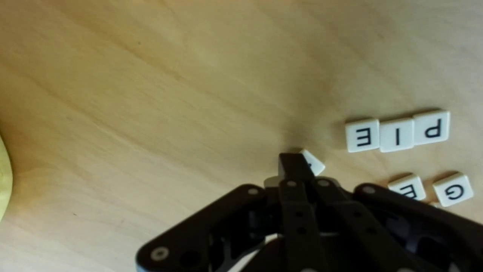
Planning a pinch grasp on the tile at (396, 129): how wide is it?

19 mm

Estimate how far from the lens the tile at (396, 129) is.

161 mm

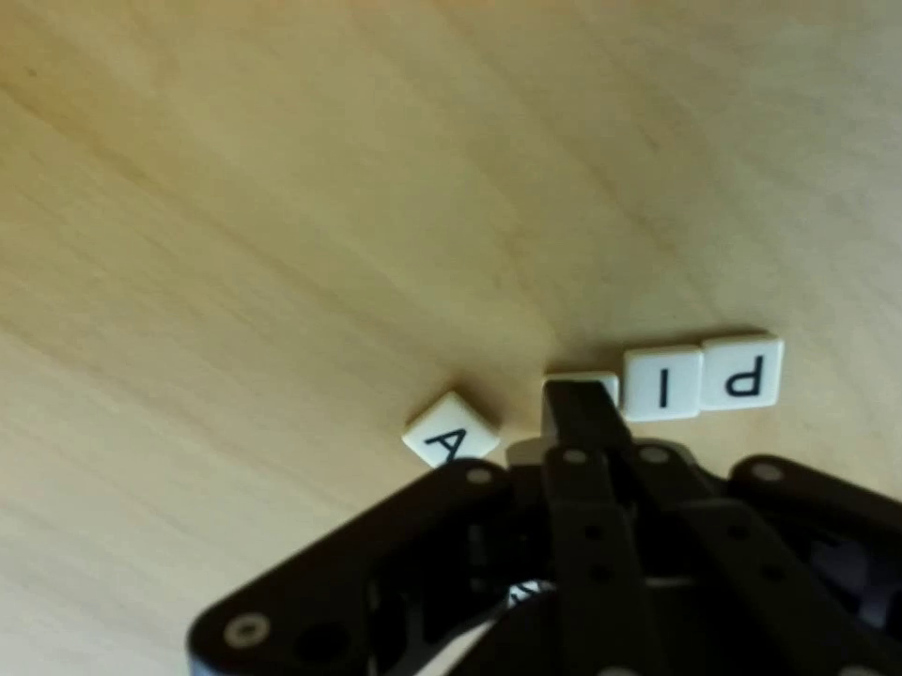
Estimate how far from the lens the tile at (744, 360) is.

166 mm

